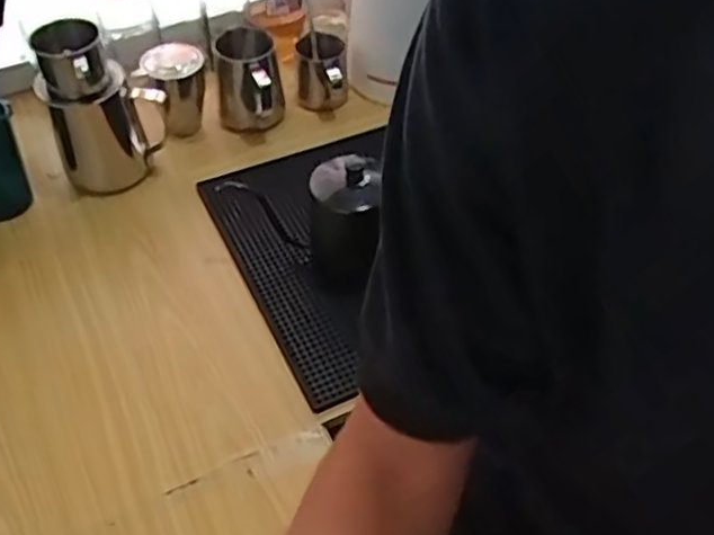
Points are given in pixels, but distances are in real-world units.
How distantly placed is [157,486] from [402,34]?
0.526m

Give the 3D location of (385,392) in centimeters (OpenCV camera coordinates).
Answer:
(1.3, 5.8, 33.3)

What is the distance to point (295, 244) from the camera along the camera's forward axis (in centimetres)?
66.6

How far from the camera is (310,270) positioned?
0.673 meters

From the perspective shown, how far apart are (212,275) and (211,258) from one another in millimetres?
17

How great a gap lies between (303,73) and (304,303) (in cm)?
28.6

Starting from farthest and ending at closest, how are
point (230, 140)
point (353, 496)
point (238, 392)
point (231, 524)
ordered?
1. point (230, 140)
2. point (238, 392)
3. point (231, 524)
4. point (353, 496)

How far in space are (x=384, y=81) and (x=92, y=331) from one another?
0.413 metres

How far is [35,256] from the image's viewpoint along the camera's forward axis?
69.6cm

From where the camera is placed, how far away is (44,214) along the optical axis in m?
0.719

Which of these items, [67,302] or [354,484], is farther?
[67,302]

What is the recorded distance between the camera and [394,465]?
1.245ft

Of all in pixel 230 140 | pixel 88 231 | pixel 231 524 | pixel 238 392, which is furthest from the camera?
pixel 230 140

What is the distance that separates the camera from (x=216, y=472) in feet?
1.759

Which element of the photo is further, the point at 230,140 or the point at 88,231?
the point at 230,140

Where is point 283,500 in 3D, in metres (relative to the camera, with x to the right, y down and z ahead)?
(-0.055, 0.174, 0.528)

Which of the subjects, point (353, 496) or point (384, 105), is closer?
point (353, 496)

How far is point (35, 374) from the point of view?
628 millimetres

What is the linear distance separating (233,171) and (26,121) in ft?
0.777

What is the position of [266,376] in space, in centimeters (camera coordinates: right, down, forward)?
(-7.9, 9.5, 62.0)

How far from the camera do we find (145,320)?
2.180 feet

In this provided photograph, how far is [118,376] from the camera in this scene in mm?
629

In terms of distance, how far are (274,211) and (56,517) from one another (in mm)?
319
